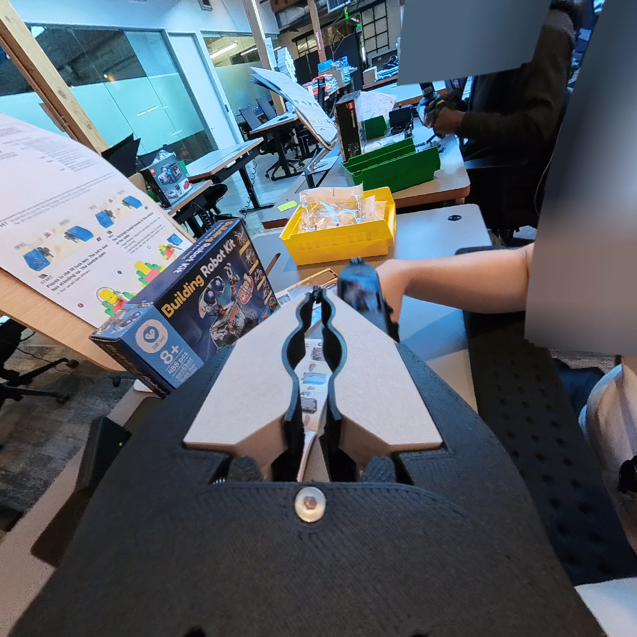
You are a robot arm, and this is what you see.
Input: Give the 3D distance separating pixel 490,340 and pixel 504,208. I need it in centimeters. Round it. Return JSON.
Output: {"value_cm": 97}
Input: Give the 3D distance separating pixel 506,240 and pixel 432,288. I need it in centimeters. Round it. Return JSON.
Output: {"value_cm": 110}
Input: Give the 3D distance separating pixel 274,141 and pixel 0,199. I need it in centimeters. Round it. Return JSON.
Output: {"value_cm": 464}
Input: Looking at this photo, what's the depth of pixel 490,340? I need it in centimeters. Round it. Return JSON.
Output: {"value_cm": 42}
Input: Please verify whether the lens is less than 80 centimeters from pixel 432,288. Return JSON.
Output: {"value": true}
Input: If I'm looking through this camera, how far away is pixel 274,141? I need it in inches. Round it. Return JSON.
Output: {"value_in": 165}
